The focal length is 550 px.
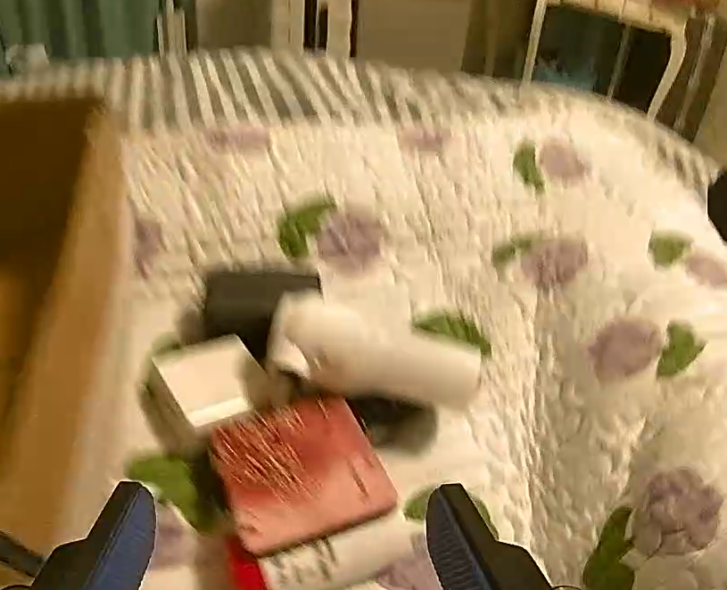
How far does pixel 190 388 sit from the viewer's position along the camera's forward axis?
9.65 inches

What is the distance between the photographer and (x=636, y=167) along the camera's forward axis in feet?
1.345

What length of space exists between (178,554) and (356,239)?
22.2cm

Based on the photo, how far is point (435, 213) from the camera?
1.230 feet

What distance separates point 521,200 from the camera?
0.393m

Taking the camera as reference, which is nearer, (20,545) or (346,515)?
(20,545)

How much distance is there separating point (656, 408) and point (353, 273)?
0.202m

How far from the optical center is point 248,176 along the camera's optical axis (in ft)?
1.107

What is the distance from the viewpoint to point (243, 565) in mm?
192

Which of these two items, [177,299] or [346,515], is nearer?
[346,515]

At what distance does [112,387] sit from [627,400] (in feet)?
0.818

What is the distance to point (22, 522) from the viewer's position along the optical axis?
11.7 centimetres

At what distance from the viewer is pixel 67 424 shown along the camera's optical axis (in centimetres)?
15.4

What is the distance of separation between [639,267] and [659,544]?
7.37 inches

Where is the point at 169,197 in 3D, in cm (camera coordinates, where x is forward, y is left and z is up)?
(32.2, 11.9, 6.3)

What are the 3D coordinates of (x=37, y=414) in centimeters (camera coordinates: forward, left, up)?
(13.3, 9.2, -3.3)

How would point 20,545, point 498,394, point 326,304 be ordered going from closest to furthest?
point 20,545 < point 326,304 < point 498,394

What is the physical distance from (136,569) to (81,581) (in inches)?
0.83

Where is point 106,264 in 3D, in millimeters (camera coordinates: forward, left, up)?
(203, 102, 14)

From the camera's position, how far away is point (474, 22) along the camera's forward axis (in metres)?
1.969

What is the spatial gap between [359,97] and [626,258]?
0.826 ft

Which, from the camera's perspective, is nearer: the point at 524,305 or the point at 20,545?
the point at 20,545

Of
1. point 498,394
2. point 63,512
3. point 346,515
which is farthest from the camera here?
point 498,394
